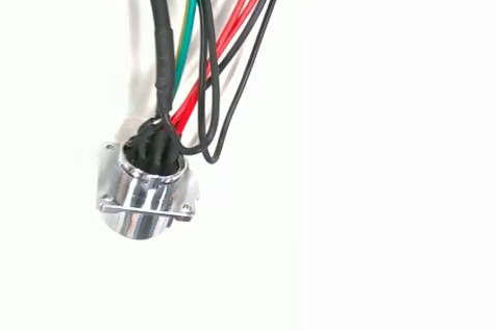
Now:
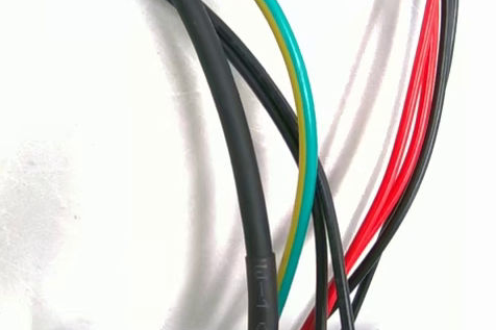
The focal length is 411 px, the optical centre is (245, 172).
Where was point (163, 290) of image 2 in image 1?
[109, 84]
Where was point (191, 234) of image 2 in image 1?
[127, 42]
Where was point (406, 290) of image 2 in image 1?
[284, 95]
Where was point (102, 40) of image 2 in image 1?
out of view
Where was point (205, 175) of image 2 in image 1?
out of view
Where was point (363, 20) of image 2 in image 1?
out of view
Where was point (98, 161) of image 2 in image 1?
out of view
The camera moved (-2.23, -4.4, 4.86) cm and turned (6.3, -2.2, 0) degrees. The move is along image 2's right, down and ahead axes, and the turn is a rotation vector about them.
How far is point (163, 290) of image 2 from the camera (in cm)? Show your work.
Match in image 1: (109, 84)
Lens distortion: small
Corrected for the turn = (109, 84) rotated by (-6.3, 2.2, 0) degrees = (128, 131)
Shift in y = 131 − 290 = -159 px
Pixels from centre = 131 − 172 = -41 px
Depth = (focal length × move down − pixels from centre × move ahead) ÷ shift = (411 × (-4.4) − (-41) × 4.86) ÷ (-159) = (-1808.4 − (-199.26)) ÷ (-159) = -1609.14 ÷ (-159) = 10.1 cm
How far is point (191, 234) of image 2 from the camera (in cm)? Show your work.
Match in image 1: (127, 42)
Lens distortion: small
Corrected for the turn = (127, 42) rotated by (-6.3, 2.2, 0) degrees = (147, 91)
Shift in y = 91 − 234 = -143 px
Pixels from centre = 91 − 172 = -81 px
Depth = (focal length × move down − pixels from centre × move ahead) ÷ shift = (411 × (-4.4) − (-81) × 4.86) ÷ (-143) = (-1808.4 − (-393.66)) ÷ (-143) = -1414.74 ÷ (-143) = 9.9 cm
